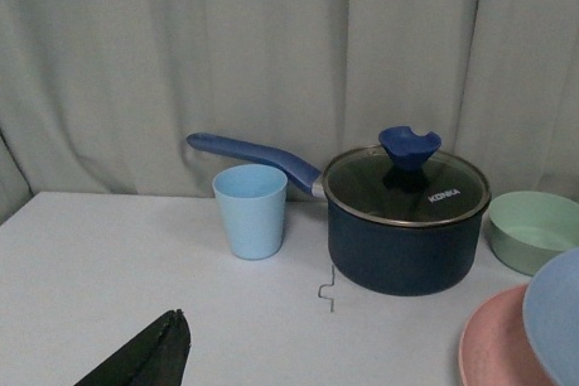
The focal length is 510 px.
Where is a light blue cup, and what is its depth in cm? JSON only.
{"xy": [244, 213], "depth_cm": 50.5}
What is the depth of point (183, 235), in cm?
58.7
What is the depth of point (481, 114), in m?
0.55
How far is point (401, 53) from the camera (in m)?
0.52
